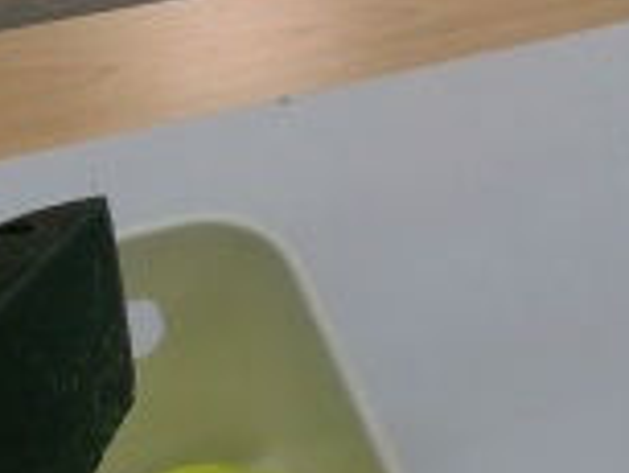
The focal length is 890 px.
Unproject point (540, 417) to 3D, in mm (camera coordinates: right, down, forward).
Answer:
(72, 57, 272)

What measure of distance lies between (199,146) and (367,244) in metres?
0.079

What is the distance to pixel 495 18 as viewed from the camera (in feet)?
1.438

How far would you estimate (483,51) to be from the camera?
1.383 feet

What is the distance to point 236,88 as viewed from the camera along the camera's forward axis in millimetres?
401

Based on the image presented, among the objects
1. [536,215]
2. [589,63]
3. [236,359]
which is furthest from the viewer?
[589,63]

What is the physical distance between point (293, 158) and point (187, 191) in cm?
4.2

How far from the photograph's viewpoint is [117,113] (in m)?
0.391

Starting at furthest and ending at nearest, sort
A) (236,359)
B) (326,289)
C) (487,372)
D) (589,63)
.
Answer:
(589,63)
(326,289)
(487,372)
(236,359)

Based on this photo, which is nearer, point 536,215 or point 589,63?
point 536,215

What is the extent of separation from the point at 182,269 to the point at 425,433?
10.3 cm

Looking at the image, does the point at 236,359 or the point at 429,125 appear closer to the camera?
the point at 236,359

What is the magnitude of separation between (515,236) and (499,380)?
0.063 m

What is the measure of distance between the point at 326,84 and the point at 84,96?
0.337 feet

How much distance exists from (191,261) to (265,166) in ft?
0.460

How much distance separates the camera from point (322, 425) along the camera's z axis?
194mm

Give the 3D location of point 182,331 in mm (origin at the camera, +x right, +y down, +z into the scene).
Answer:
(-31, 23, 221)

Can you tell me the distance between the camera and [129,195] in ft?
1.095

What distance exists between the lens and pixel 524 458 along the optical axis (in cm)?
26.3

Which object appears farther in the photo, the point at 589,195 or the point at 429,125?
the point at 429,125

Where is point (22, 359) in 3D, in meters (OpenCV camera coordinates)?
(-0.025, 0.011, 0.081)

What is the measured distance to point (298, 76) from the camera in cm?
40.7

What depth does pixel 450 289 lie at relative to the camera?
0.305 metres
